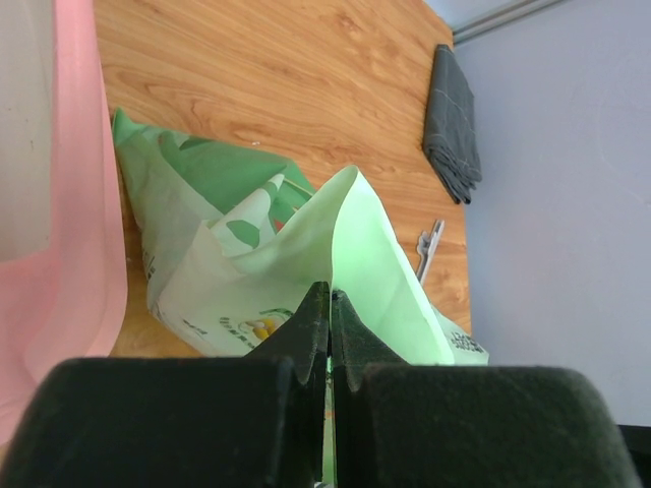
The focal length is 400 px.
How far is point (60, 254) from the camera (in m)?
0.17
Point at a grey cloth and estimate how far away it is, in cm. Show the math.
Position in the image: (449, 137)
Edges: (440, 45), (456, 202)
Apparent span = sqrt((456 - 440)^2 + (202 - 45)^2) = 158 px
True span: about 29.6 cm
Distance from the camera = focal length * true span / apparent span = 400 * 29.6 / 158 = 74.9 cm
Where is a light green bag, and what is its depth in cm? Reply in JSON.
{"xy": [231, 264], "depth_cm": 16.9}
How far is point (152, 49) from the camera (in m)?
0.32
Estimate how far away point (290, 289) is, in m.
0.15
